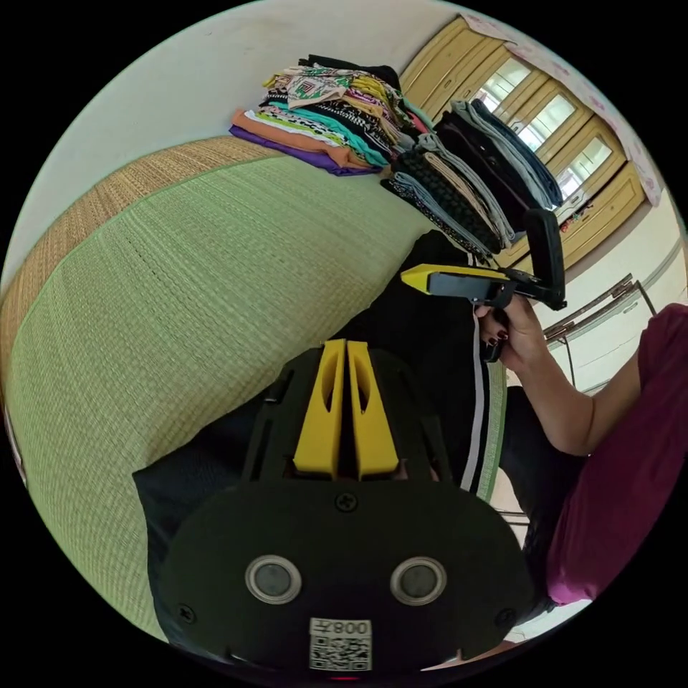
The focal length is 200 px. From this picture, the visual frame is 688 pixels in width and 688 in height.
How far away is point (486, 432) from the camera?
27.3 cm

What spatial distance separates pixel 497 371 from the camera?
0.36 m

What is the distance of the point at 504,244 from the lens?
557 mm

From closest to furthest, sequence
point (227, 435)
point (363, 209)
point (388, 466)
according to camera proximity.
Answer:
point (388, 466) → point (227, 435) → point (363, 209)

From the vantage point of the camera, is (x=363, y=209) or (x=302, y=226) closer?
(x=302, y=226)

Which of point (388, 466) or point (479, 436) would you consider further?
point (479, 436)

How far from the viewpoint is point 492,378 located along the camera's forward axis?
34.0cm

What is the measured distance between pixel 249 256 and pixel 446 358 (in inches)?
13.06

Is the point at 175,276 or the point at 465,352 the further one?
the point at 465,352

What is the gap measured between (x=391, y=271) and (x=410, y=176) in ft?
1.55

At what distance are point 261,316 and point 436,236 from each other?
0.46 m

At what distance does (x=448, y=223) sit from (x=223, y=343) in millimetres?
748

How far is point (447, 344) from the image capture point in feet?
1.04

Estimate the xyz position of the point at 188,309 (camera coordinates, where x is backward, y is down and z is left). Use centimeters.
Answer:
(-18.4, -4.8, 18.0)

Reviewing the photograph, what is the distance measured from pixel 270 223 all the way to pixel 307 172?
308mm

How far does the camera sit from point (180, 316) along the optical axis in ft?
0.58

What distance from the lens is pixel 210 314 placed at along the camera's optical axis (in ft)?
0.64

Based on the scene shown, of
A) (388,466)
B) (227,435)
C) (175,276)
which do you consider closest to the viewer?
(388,466)

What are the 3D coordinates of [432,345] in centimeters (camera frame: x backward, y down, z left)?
(-29.9, -0.9, -13.2)

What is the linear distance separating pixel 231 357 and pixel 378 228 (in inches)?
16.11

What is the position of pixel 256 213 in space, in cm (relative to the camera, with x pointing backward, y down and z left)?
(-28.2, -23.9, 15.8)

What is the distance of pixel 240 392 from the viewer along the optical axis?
18.2 cm

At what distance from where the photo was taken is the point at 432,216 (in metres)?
0.58
